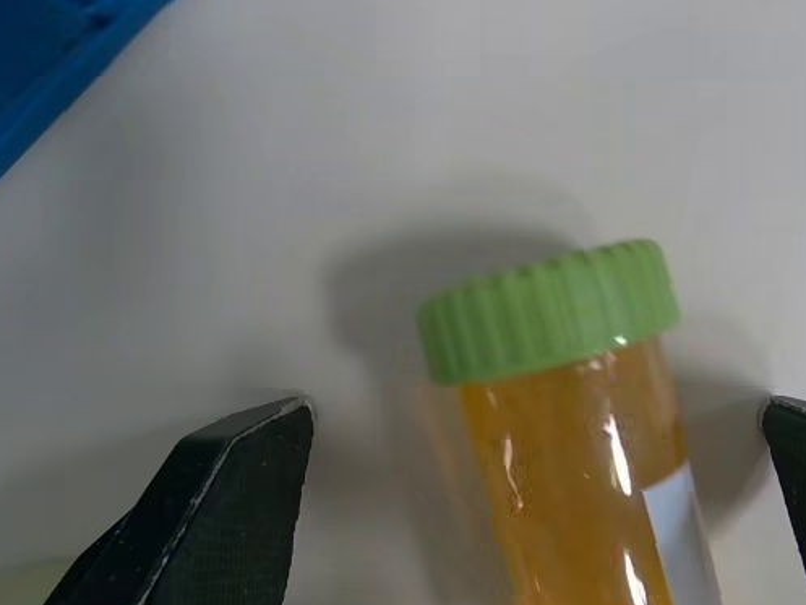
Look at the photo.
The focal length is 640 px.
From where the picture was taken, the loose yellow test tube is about 3 inches away.
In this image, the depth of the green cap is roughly 3 inches.
